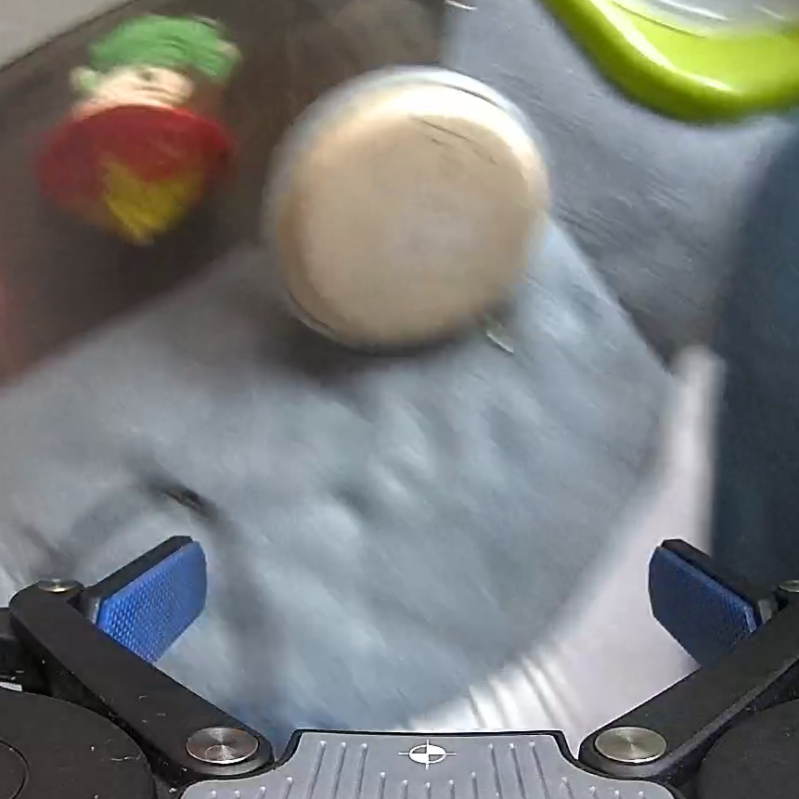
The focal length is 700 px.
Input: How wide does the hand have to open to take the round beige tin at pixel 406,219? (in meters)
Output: about 0.094 m
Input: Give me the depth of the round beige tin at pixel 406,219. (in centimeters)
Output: about 21.1 cm
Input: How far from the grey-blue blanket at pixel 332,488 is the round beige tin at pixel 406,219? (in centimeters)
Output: about 9.3 cm
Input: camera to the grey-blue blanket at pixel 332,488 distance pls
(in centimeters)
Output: about 23.4 cm
